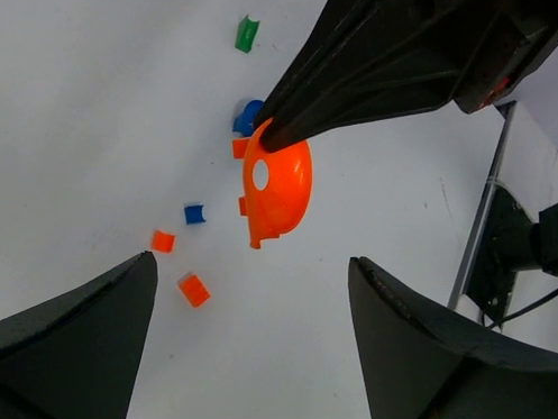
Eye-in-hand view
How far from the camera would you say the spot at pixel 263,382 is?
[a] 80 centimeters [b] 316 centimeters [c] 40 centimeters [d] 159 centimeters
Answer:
c
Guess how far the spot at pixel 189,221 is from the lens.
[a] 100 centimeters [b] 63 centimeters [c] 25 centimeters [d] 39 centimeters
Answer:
d
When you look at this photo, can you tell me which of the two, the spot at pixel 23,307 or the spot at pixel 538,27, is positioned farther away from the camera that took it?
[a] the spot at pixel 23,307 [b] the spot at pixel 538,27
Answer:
a
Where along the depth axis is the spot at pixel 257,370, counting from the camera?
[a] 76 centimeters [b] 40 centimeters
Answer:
b
